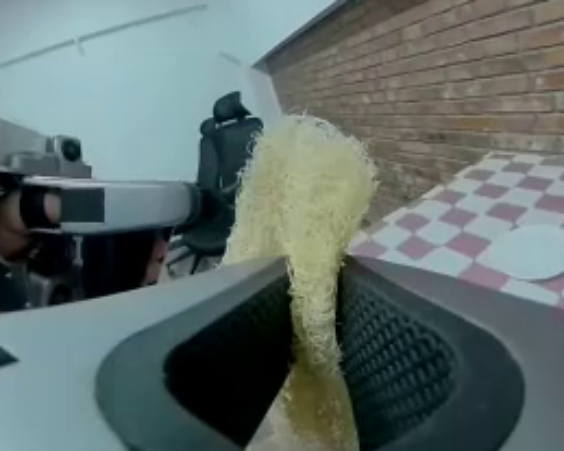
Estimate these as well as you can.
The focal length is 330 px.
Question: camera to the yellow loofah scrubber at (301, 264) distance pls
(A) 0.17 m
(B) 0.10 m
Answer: (B) 0.10 m

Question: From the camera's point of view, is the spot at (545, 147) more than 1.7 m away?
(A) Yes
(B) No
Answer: (B) No

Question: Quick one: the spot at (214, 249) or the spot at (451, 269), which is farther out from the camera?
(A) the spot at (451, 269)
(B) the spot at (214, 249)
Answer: (B) the spot at (214, 249)

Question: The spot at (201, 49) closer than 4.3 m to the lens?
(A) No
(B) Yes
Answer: (B) Yes

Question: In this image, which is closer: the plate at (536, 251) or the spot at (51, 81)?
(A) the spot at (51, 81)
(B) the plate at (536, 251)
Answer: (B) the plate at (536, 251)

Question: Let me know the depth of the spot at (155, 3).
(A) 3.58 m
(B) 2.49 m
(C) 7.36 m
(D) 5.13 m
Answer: (B) 2.49 m

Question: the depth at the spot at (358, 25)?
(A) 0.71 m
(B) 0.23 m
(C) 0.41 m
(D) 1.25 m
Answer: (D) 1.25 m

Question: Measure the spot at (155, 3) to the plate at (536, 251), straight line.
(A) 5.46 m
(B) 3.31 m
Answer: (B) 3.31 m

